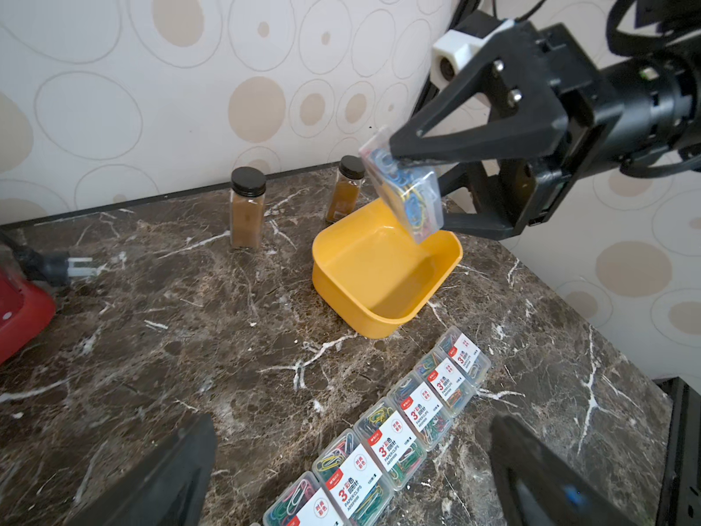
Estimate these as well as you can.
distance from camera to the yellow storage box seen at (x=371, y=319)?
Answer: ~35.0 cm
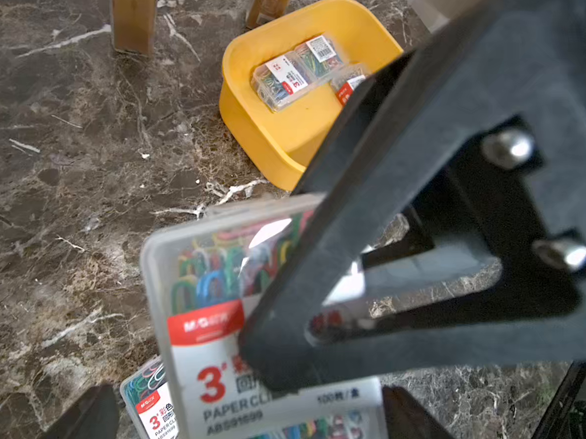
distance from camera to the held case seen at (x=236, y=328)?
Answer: ~7.5 cm
